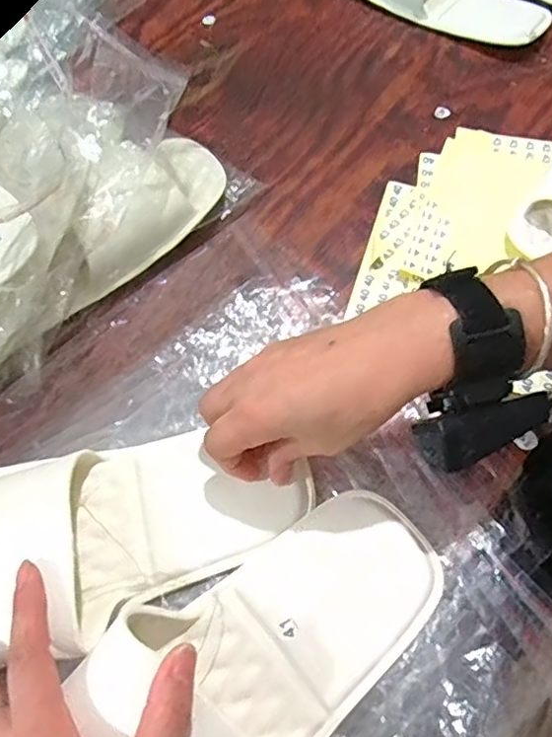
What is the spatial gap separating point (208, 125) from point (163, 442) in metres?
0.305

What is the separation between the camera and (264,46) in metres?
0.595

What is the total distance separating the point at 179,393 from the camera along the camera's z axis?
0.411m

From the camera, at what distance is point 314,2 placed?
24.64 inches

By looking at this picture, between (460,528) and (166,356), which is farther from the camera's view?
(166,356)

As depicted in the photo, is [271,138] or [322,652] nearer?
[322,652]

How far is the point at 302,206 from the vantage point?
0.492 meters

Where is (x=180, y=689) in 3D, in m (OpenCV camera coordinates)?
(-0.043, 0.147, 0.274)

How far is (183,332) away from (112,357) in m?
0.052

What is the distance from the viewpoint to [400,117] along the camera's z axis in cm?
53.3

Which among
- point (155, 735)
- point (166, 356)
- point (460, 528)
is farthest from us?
point (166, 356)

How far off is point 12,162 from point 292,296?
21.8cm

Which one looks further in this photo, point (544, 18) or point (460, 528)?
point (544, 18)

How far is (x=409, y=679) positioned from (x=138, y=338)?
0.276 meters

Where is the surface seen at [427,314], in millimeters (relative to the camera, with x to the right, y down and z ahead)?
(75, -27, 289)

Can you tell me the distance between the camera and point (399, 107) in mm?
538

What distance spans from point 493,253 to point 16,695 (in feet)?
1.340

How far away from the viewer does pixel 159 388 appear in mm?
413

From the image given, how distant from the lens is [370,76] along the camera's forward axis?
559 mm

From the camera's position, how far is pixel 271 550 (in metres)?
0.349

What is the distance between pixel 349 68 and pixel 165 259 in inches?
11.05

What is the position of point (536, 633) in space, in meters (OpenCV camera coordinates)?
(0.135, 0.137, 0.304)

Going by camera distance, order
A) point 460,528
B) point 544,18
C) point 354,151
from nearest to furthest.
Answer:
point 460,528, point 354,151, point 544,18
